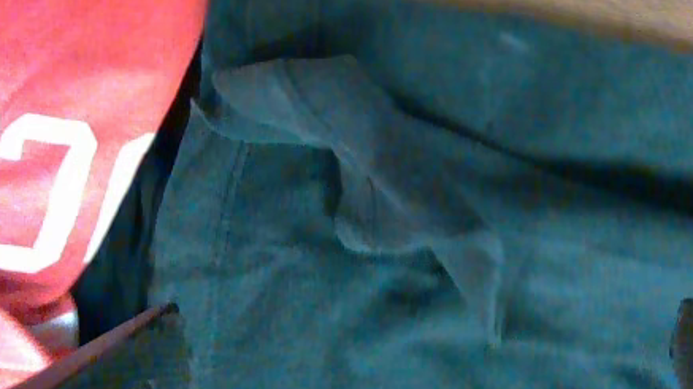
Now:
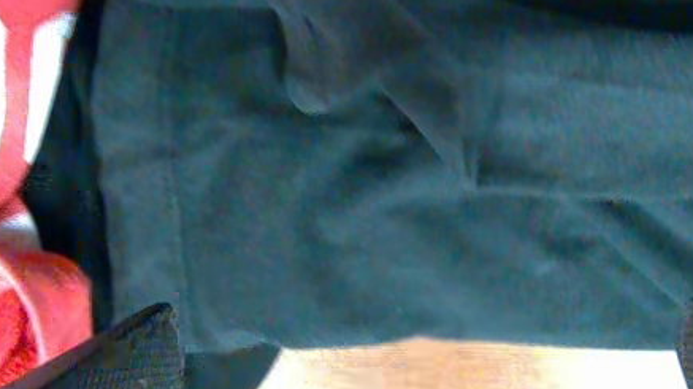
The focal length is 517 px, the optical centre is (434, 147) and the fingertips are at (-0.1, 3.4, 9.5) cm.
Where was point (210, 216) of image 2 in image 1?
[245, 336]
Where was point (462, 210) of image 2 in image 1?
[480, 353]
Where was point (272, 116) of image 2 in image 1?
[318, 248]
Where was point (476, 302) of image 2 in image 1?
out of view
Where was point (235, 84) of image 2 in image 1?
[289, 215]
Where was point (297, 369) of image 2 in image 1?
out of view
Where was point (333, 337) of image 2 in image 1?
out of view
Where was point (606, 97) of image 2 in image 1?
[627, 269]
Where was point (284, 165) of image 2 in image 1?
[322, 296]
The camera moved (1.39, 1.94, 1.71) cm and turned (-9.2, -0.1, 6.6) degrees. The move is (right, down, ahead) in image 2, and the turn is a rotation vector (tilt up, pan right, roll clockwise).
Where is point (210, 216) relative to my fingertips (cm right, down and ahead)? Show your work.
In image 1: (245, 336)
Lens distortion: small
Corrected for the turn = (245, 336) rotated by (9.2, 0.1, -6.6) degrees = (272, 266)
Disparity in x = 272 - 210 = 62 px
Pixels from centre = 272 - 434 = -162 px
Depth = (focal length × move right - pixels from centre × move ahead) / disparity = (517 × 1.39 - (-162) × 1.71) / 62 = (718.63 - (-277.02)) / 62 = 995.65 / 62 = 16.1 cm
Right of the camera = (x - centre x) × depth / focal length = (210 - 434) × 16.1 / 517 = -7.0 cm
Down from the camera = (y - centre y) × depth / focal length = (216 - 147) × 16.1 / 517 = 2.1 cm
From the fingertips = (right, down, depth) - fingertips = (-7.0, 2.1, 16.1) - (-0.1, 3.4, 9.5) = (-6.9, -1.3, 6.6) cm
Is that point where the fingertips would close? no
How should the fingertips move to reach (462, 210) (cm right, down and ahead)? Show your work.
In image 1: (480, 353)
Lens distortion: small
Corrected for the turn = (480, 353) rotated by (9.2, 0.1, -6.6) degrees = (496, 256)
Disparity in y = 256 - 210 = 46 px
Pixels from centre = 256 - 147 = 109 px
Depth = (focal length × move down - pixels from centre × move ahead) / disparity = (517 × 1.94 - 109 × 1.71) / 46 = (1002.98 - 186.39) / 46 = 816.59 / 46 = 17.8 cm
Right of the camera = (x - centre x) × depth / focal length = (462 - 434) × 17.8 / 517 = 1.0 cm
Down from the camera = (y - centre y) × depth / focal length = (210 - 147) × 17.8 / 517 = 2.2 cm
From the fingertips = (right, down, depth) - fingertips = (1.0, 2.2, 17.8) - (-0.1, 3.4, 9.5) = (1.1, -1.2, 8.3) cm
Is that point where the fingertips would close? no
